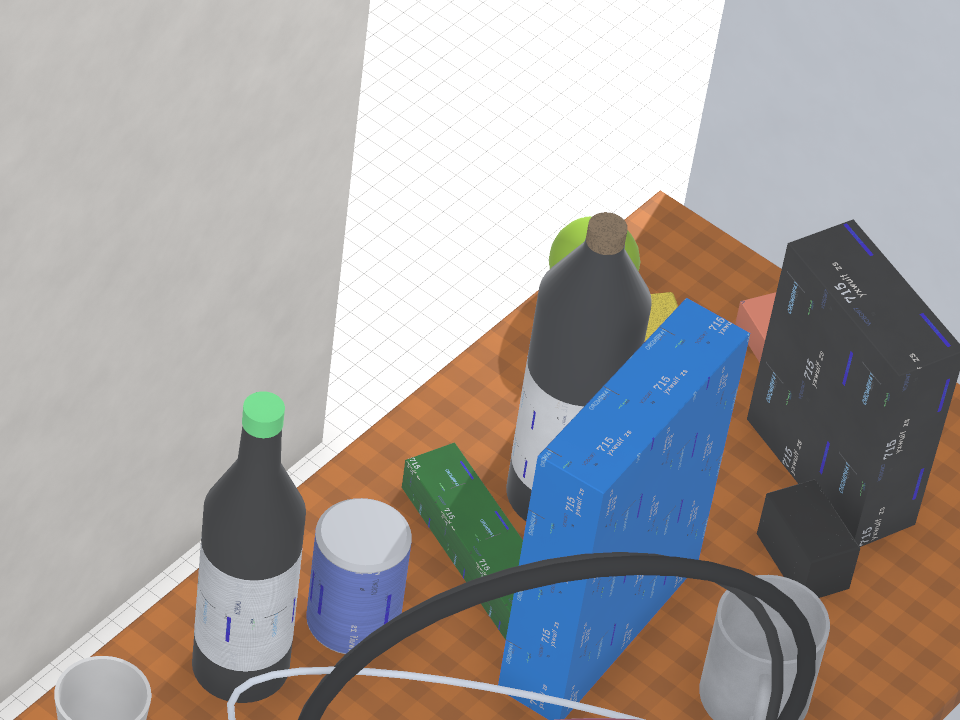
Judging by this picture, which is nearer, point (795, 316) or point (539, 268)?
point (795, 316)

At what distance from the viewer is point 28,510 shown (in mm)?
3493

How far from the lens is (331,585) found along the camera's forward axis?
9.495ft

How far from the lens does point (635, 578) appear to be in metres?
2.906

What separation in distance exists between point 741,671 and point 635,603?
0.108m

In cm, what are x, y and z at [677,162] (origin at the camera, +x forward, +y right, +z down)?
(427.1, 22.3, -22.3)

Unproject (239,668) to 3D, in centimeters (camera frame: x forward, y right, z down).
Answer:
(287.7, -18.3, 23.5)

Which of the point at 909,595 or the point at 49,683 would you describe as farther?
the point at 49,683

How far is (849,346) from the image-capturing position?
9.748ft

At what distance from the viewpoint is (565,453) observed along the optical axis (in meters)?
2.742

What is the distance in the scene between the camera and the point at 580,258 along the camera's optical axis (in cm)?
287.5

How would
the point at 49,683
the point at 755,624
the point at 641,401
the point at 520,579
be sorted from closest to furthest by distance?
the point at 520,579 < the point at 641,401 < the point at 755,624 < the point at 49,683

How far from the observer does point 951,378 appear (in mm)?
2964

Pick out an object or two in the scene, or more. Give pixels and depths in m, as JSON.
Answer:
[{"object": "box", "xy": [854, 380], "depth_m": 2.982}, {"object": "block", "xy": [808, 538], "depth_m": 3.009}]

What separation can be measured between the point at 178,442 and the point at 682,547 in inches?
32.46

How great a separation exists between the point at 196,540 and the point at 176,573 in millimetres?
44

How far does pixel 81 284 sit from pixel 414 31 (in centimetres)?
111.6

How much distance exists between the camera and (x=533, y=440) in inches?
117.89
